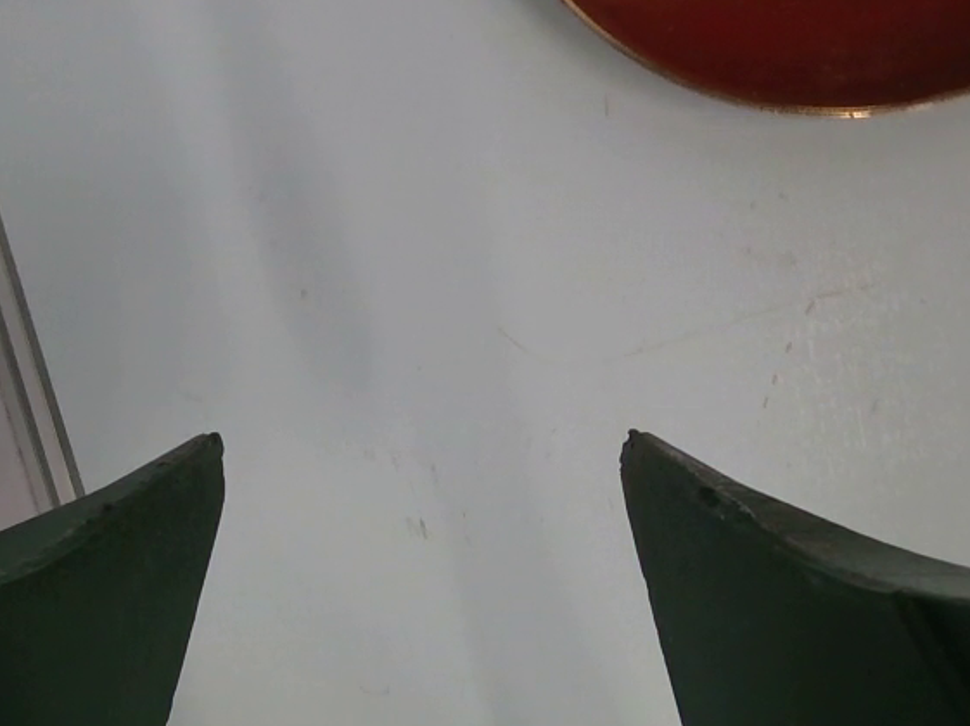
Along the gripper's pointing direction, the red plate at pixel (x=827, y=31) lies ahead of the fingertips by 20.4 centimetres.
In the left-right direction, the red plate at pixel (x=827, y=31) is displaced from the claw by 16.8 centimetres to the right.
